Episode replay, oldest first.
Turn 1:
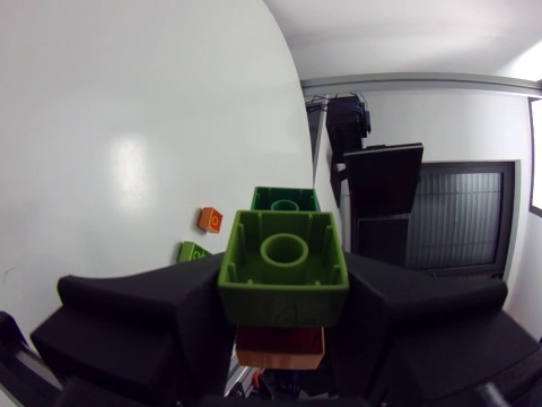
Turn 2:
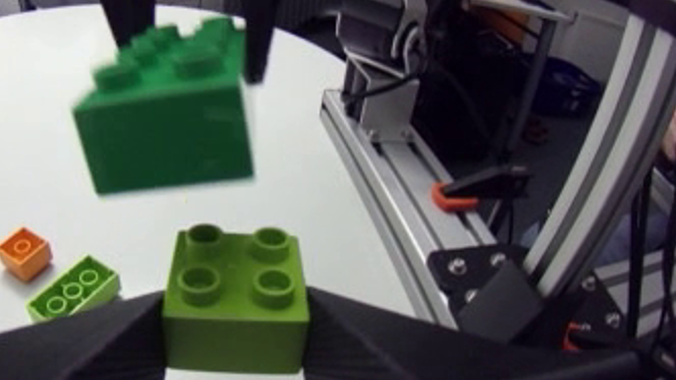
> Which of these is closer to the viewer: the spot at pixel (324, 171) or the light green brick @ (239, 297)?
The light green brick @ (239, 297).
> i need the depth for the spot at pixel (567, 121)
255.1 cm.
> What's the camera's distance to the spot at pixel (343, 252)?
38.1 cm.
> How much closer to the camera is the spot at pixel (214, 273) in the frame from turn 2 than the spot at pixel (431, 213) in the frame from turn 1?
213.6 cm.
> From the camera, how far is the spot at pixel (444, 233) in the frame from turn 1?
222.1 cm.
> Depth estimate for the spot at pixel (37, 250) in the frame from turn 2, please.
28.1 cm.
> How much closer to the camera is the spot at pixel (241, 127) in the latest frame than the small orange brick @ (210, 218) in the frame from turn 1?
29.7 cm.
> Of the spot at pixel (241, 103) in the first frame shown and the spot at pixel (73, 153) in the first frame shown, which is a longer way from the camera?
The spot at pixel (241, 103) in the first frame shown.
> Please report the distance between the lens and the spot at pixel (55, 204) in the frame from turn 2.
35.3 cm.
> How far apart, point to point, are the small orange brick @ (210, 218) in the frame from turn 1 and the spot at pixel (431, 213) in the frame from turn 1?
253.3 cm.
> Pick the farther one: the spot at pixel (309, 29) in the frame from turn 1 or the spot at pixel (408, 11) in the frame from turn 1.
The spot at pixel (309, 29) in the frame from turn 1.
